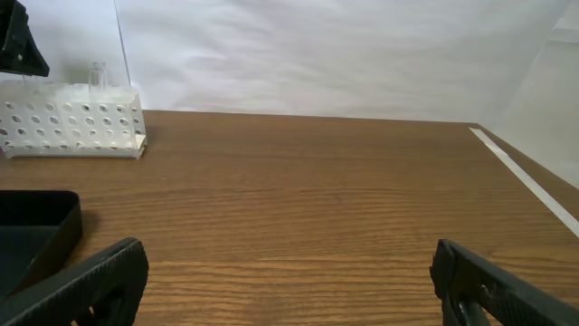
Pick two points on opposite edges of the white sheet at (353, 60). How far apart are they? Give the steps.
Physical span ≈ 83.1 cm
Endpoints: (128, 60), (532, 60)
Apparent span = 532 − 128 = 404 px
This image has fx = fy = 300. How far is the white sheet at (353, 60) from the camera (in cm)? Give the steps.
Distance = focal length × physical span ÷ apparent span = 300 × 83.1 ÷ 404 = 61.7 cm
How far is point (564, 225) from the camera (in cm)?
41.3
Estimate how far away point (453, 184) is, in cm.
47.6
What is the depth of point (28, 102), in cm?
39.3
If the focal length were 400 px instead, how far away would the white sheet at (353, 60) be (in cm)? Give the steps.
Distance = focal length × physical span ÷ apparent span = 400 × 83.1 ÷ 404 = 82.3 cm
